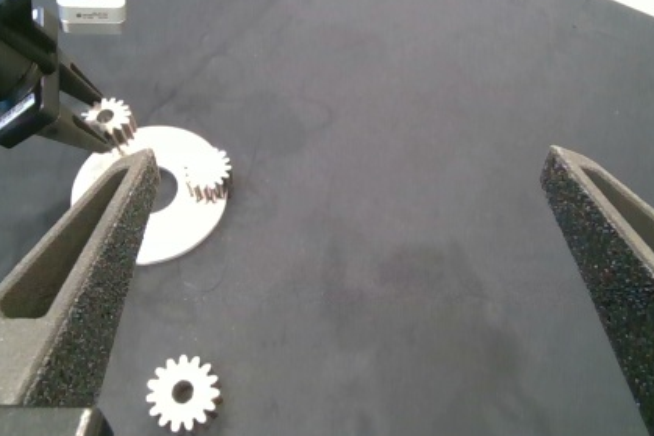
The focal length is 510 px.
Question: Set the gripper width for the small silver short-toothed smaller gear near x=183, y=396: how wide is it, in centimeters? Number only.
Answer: 5.1

